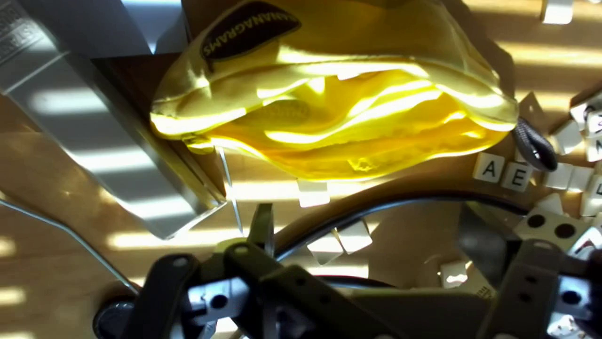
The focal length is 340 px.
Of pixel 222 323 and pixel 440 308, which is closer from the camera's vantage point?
pixel 440 308

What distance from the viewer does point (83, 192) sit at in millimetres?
196

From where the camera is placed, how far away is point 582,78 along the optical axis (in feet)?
0.771

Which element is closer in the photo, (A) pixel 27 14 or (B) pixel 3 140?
(A) pixel 27 14

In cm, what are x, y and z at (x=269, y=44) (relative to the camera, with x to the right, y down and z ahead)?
(-1.5, -5.6, 15.2)

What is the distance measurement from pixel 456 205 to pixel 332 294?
0.590ft

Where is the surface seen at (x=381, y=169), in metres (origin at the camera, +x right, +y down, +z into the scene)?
(0.048, -0.002, 0.213)

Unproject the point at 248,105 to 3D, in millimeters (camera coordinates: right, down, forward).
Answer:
(-26, -31, 161)

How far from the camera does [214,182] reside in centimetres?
20.7

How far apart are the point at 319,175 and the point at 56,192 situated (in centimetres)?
14.9

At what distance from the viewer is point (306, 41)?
15.3 cm

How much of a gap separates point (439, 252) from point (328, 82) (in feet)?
0.469

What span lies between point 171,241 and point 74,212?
56mm

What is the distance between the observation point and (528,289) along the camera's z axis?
88mm

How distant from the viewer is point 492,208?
0.244 meters

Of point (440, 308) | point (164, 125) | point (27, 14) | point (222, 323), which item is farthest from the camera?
point (222, 323)

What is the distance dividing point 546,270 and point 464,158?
0.481 feet

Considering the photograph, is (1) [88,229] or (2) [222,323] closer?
(1) [88,229]

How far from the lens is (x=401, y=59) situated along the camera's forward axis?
0.154m

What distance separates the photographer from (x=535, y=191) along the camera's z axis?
0.813 feet

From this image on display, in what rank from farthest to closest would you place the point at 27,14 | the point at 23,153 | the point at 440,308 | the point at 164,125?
the point at 23,153
the point at 164,125
the point at 27,14
the point at 440,308

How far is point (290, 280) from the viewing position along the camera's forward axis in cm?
9.2

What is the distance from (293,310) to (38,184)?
18.1 cm
